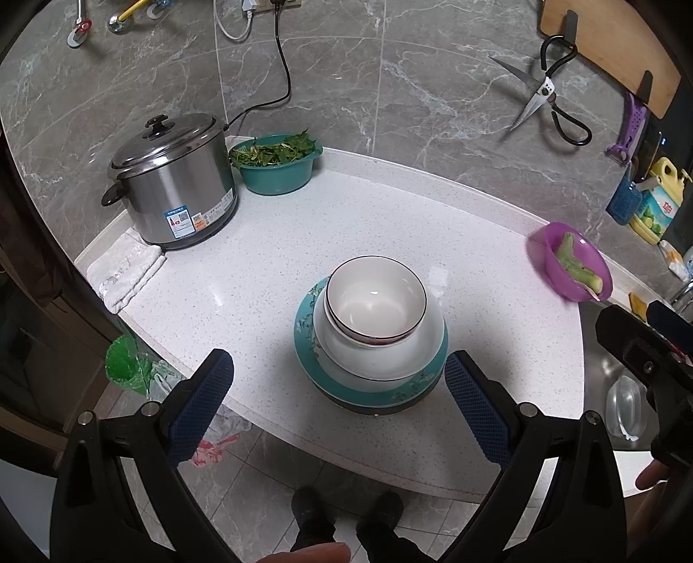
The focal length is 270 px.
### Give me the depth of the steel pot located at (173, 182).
348 millimetres

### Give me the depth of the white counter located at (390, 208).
540 millimetres

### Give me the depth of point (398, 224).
508 millimetres

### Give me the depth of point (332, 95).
504 millimetres

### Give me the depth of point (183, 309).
349 millimetres

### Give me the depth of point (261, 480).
878 millimetres

